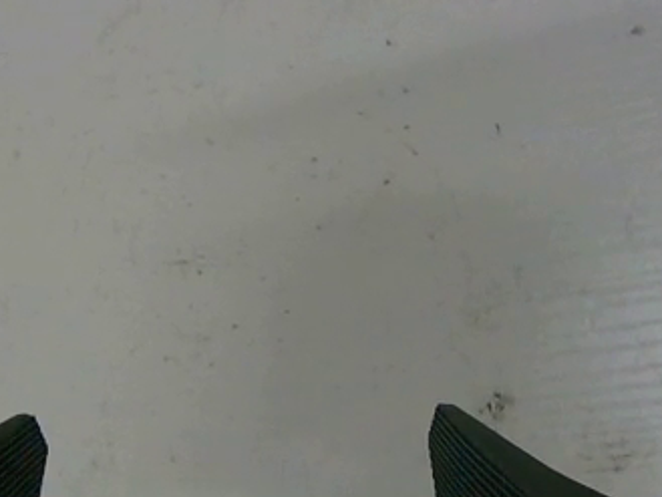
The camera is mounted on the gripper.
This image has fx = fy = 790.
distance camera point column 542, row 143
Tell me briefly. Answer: Roughly 229 mm.
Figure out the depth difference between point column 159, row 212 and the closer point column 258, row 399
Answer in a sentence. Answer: Point column 159, row 212 is farther by 37 mm.
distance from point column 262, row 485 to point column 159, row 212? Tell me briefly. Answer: Just about 104 mm.
